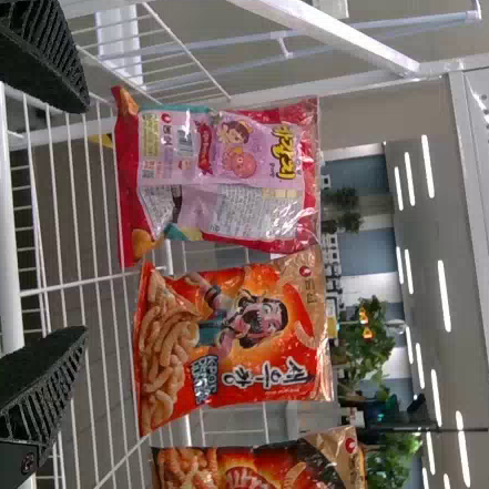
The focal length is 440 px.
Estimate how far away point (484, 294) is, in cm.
45.0
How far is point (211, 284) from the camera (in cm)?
44.7
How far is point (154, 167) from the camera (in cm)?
41.3
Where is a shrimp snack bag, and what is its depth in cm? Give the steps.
Position in the image: (228, 336)
Edge pixels: (133, 351), (326, 330)
Size in pixels = sqrt((326 - 133)**2 + (351 - 330)**2) = 194 px
True size ~ 19.8 cm
Distance from the camera = focal length * true size / size in pixels = 440 * 19.8 / 194 = 44.9 cm
